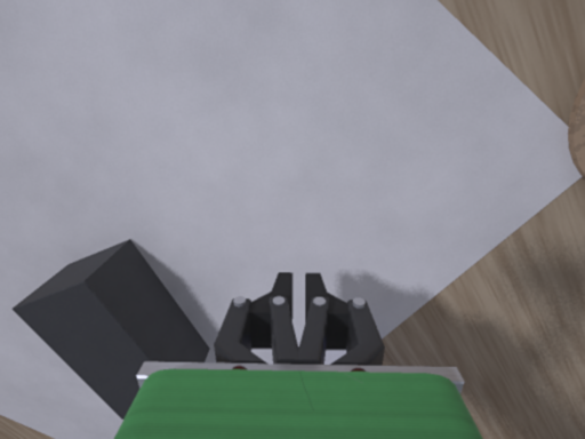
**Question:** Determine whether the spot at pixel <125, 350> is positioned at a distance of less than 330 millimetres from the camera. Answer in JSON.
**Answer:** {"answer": true}

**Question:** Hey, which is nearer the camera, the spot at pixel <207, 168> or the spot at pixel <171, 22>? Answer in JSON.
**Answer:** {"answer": "spot at pixel <171, 22>"}

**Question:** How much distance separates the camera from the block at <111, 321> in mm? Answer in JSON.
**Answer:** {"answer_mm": 167}

